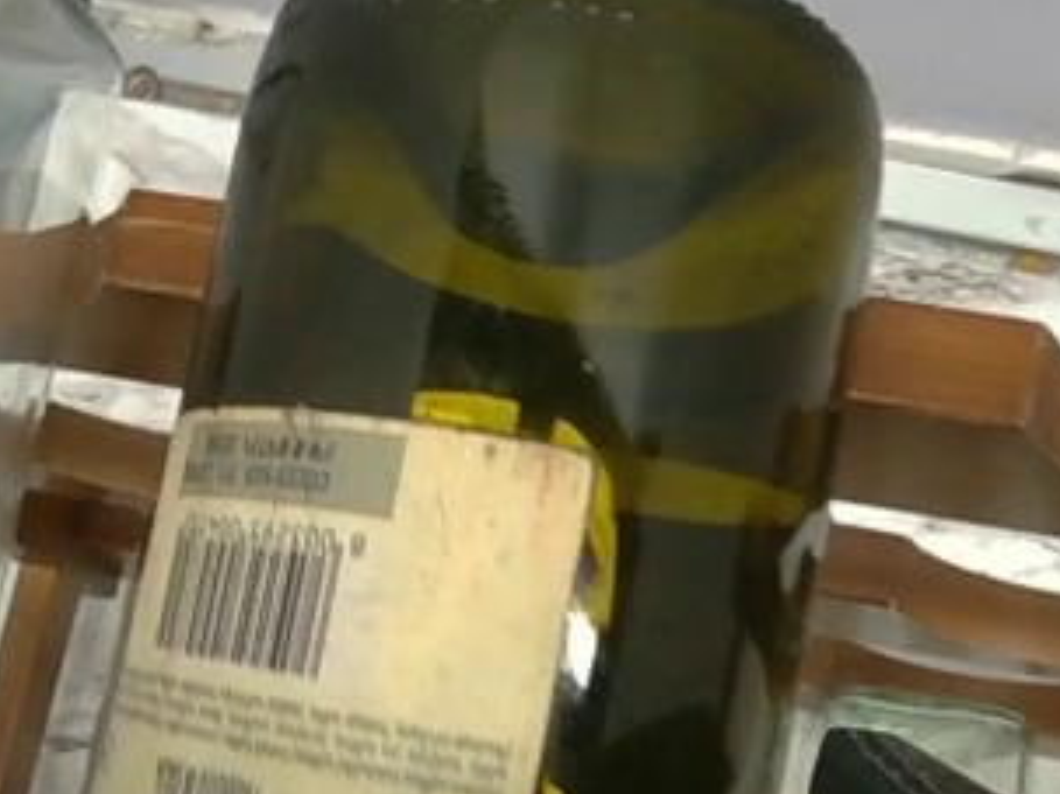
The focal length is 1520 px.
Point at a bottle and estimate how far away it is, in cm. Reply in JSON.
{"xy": [432, 792], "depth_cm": 13.8}
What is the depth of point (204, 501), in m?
0.15
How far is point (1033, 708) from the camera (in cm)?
39.5
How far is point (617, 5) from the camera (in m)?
0.15
